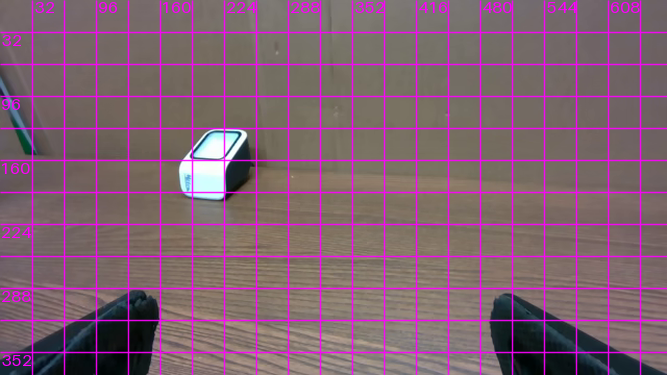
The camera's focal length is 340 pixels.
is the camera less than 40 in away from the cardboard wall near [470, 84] Yep
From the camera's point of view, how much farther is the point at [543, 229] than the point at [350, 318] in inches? Just about 4.7 in.
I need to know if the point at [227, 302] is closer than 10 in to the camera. Nope
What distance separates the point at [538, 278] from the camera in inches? I'd estimate 14.3 in.
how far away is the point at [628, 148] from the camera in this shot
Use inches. 20.3 in, roughly.
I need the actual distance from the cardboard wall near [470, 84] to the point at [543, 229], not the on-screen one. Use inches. Best guess: 9.6 in.
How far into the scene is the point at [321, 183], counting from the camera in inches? Roughly 24.0 in from the viewpoint.
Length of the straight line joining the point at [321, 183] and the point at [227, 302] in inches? About 11.8 in apart.
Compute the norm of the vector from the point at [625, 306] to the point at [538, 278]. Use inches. Somewhere around 2.9 in.
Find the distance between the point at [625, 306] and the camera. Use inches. About 12.8 in from the camera.
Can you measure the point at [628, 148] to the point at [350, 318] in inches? Looks like 20.2 in.
